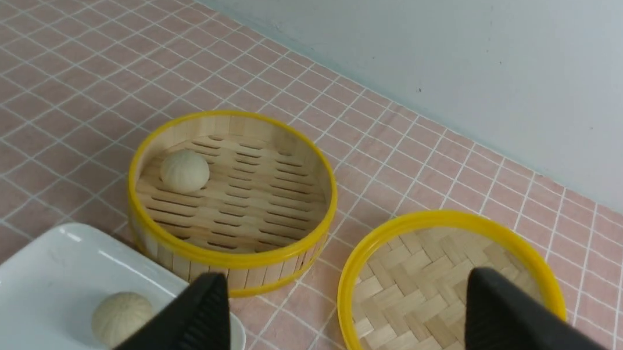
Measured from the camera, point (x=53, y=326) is 48.5 cm away.
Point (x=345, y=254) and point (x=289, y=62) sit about 38.5 cm from each other.
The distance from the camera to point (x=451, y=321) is 54.4 cm.
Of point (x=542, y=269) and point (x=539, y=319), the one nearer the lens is point (x=539, y=319).
